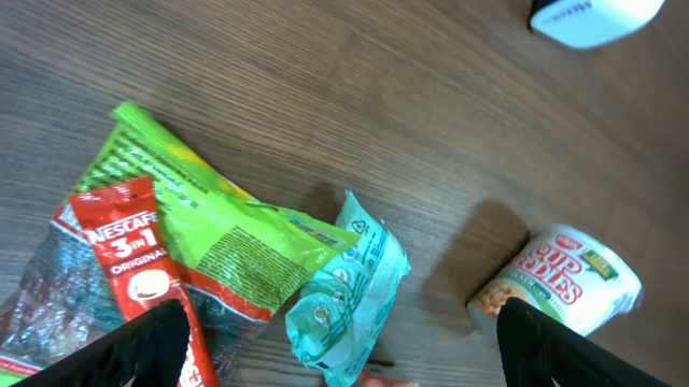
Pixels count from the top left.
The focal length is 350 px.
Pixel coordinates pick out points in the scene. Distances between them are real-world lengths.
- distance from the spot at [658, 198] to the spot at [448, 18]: 15.6 inches
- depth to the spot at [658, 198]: 17.7 inches
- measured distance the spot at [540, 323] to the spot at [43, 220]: 9.0 inches
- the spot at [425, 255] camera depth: 11.6 inches
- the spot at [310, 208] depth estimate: 9.7 inches
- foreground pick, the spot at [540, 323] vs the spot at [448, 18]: the spot at [540, 323]
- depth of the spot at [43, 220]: 7.1 inches
